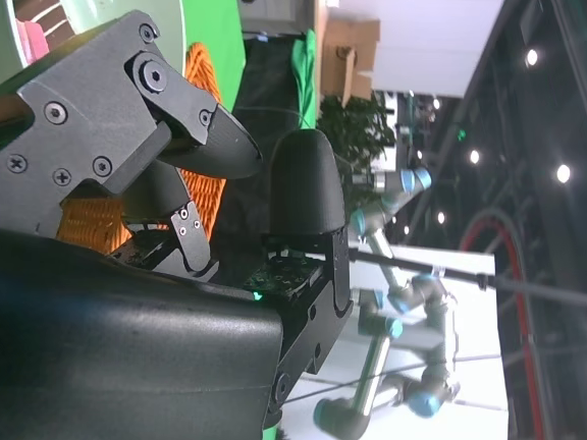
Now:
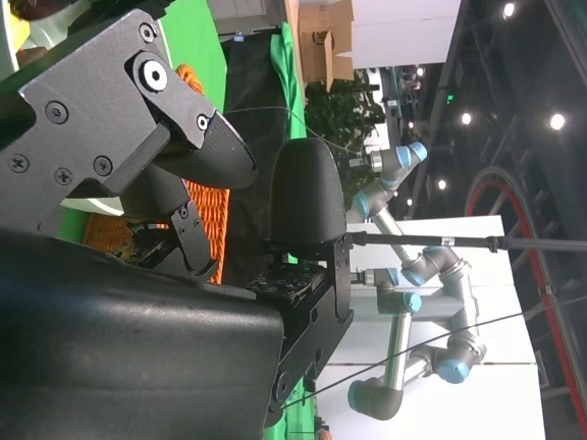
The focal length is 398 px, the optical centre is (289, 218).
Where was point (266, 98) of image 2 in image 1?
[280, 100]
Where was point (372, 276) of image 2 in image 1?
[357, 296]
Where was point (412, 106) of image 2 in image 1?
[423, 136]
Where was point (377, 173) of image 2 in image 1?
[379, 194]
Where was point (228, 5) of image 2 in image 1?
[259, 5]
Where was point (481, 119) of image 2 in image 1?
[489, 160]
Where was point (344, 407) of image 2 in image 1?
[308, 424]
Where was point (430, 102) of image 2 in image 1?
[442, 135]
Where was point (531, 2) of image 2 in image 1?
[554, 53]
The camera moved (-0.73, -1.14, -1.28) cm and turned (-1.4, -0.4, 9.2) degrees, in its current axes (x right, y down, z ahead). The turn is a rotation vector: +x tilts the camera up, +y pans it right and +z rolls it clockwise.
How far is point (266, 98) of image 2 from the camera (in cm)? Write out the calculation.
Same point in image 1: (280, 100)
Lens distortion: small
With the camera's turn undone = (280, 100) rotated by (1.4, 0.4, -9.2) degrees = (263, 92)
Shift in y = 92 - 98 = -6 px, too small to triangulate
Estimated depth ~ 116.5 cm
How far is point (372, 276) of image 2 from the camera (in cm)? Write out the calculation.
Same point in image 1: (357, 296)
Lens distortion: small
With the camera's turn undone = (357, 296) rotated by (1.4, 0.4, -9.2) degrees = (370, 274)
Shift in x = 370 - 372 = -2 px, too small to triangulate
Estimated depth ~ 152.1 cm
